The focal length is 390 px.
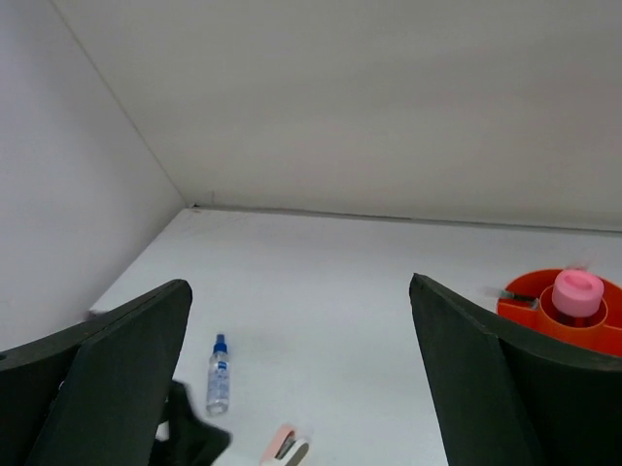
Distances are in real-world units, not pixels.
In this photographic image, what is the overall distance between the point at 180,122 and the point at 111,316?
2.739ft

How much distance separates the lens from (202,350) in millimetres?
649

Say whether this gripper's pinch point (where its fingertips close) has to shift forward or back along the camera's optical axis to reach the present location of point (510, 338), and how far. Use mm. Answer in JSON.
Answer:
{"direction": "back", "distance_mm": 65}

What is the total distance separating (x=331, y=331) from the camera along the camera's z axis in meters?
0.607

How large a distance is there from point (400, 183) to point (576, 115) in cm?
29.1

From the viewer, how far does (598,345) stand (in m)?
0.392

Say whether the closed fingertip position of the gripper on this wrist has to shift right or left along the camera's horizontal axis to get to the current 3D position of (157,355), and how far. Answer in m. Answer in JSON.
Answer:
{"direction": "left", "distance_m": 0.043}

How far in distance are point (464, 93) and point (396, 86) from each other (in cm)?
10.2

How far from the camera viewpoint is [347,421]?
496 mm

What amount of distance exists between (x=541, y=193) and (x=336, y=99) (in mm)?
374

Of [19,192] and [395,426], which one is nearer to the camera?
[395,426]

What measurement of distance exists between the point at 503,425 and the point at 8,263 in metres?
0.883

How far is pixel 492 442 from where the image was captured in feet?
0.270

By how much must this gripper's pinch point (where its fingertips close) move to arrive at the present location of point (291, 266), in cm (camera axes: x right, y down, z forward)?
(-3.7, 4.1, 59.5)

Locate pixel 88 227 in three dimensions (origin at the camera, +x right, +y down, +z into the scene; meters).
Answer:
(-0.496, -0.018, 0.843)

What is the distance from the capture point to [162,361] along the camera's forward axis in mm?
123

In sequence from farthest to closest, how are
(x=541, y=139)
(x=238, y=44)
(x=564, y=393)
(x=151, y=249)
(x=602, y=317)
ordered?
(x=151, y=249) → (x=238, y=44) → (x=541, y=139) → (x=602, y=317) → (x=564, y=393)

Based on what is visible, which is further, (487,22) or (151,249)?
(151,249)

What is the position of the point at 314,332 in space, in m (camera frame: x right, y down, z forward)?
(0.002, 0.155, 0.616)

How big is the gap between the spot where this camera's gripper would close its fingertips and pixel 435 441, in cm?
40.6

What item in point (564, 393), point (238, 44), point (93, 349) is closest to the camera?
point (564, 393)

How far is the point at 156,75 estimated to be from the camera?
0.781m

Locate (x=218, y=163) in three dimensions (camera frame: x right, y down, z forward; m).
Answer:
(-0.222, -0.169, 0.899)

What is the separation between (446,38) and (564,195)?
1.037 ft

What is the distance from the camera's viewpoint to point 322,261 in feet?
2.395

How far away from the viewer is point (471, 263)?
632 mm

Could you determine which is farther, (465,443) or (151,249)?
(151,249)
